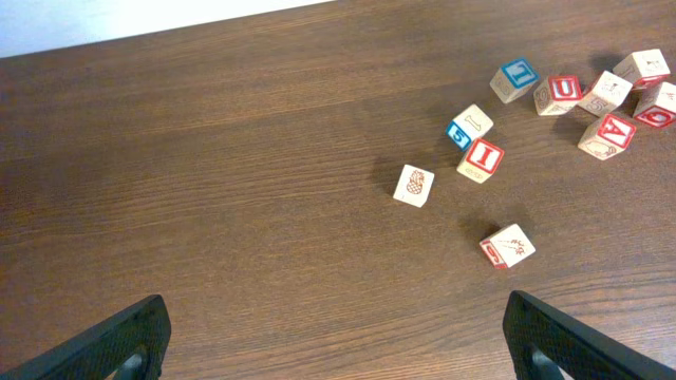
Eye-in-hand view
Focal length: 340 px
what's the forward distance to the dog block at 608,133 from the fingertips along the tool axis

26.1 centimetres.

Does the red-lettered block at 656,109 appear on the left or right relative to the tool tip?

Right.

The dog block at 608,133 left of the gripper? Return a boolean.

False

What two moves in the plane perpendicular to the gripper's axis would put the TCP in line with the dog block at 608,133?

Right 27.2 centimetres and down 2.6 centimetres.

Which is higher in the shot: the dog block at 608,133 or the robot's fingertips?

The dog block at 608,133.

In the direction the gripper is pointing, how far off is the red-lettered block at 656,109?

28.3 centimetres.

